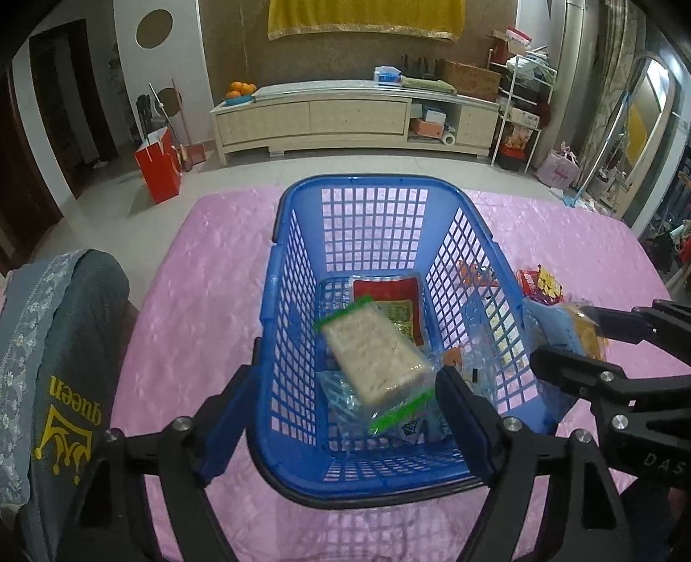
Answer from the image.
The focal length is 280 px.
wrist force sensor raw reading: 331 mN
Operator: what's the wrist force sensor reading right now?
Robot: It's reading 331 mN.
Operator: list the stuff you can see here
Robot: A blue basket, packaged items, a pink-covered table, black gripper parts, a chair with a "queen" cover, a red bag, oranges, a low cabinet, a white shelf rack, a mirror and a yellow cloth.
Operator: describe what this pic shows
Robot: A blue plastic basket holding a few packaged items sits on a pink-covered table in a home, with black robot gripper parts in the foreground and a low cabinet in the background.
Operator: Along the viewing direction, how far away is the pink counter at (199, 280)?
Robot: 32.9 cm
